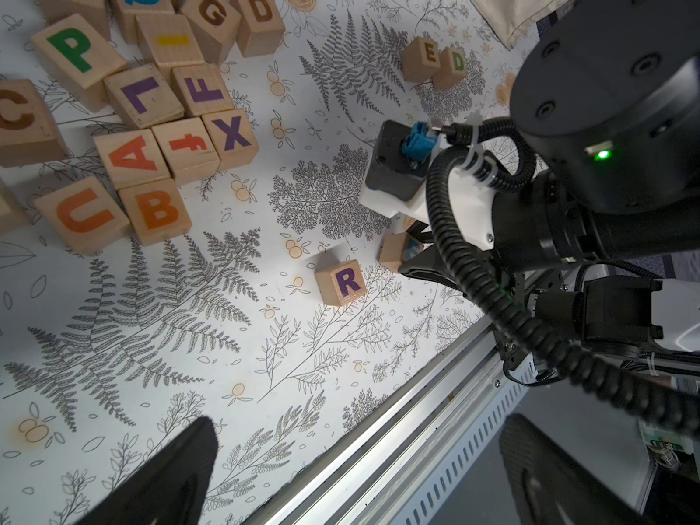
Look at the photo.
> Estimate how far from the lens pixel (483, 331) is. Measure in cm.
around 39.5 centimeters
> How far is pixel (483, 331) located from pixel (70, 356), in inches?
around 16.2 inches
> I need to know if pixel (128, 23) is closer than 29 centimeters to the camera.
yes
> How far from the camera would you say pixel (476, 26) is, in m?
around 0.434 meters
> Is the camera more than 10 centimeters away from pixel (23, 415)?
yes
